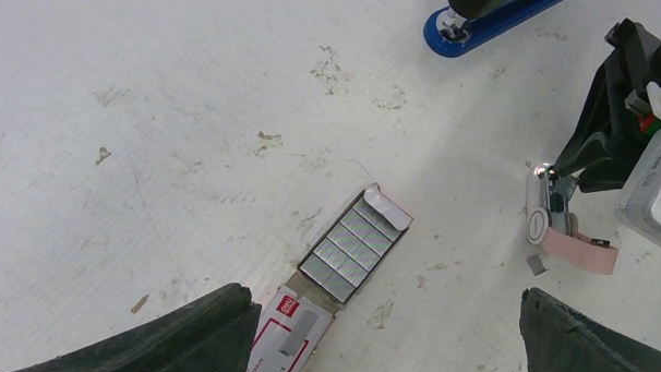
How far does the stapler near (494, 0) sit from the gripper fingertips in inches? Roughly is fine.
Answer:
10 inches
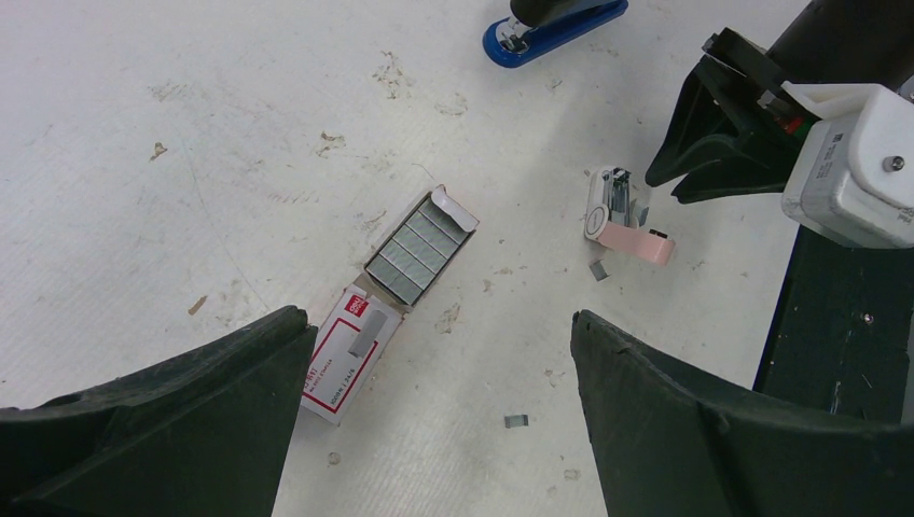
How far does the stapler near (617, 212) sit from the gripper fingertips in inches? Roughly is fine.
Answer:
9 inches
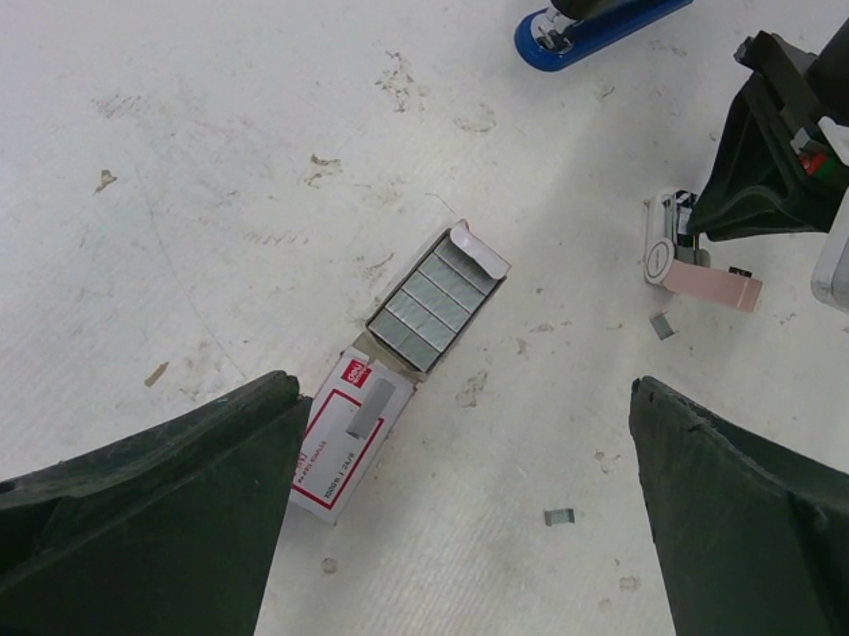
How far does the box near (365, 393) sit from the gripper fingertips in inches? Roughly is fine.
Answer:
4 inches
